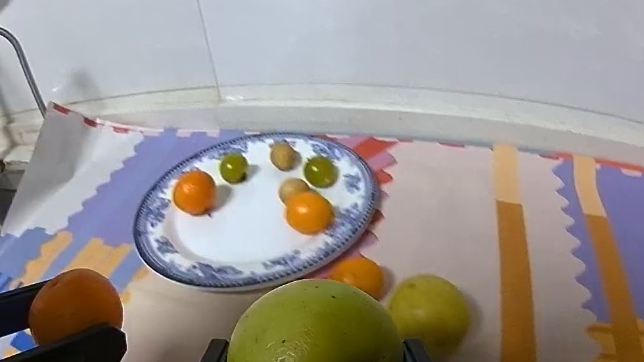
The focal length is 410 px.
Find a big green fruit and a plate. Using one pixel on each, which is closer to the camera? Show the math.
Big green fruit: pixel (315, 354), depth ≈ 8.9 cm
Plate: pixel (238, 247), depth ≈ 32.1 cm
Compare the depths: 8.9 < 32.1
Closer: big green fruit
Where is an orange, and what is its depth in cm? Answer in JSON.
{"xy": [77, 301], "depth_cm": 13.6}
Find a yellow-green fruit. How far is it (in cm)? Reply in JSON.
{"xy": [428, 307], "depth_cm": 20.8}
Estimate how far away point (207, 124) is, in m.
0.462
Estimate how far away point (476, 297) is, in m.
0.259
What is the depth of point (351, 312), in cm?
9.6
